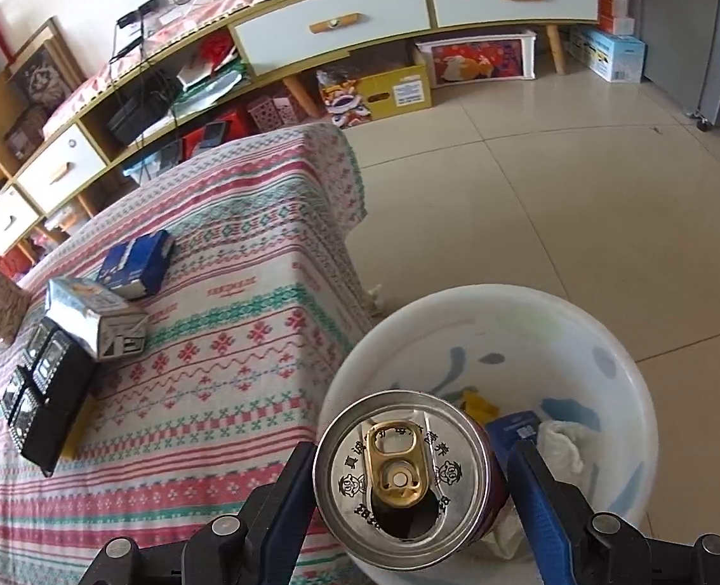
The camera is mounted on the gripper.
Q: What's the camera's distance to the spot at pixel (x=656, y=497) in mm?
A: 333
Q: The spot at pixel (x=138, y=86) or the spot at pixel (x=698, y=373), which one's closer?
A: spot at pixel (x=698, y=373)
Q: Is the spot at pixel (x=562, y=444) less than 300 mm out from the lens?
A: Yes.
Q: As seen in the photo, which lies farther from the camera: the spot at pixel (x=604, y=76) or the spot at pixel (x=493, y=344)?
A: spot at pixel (x=604, y=76)
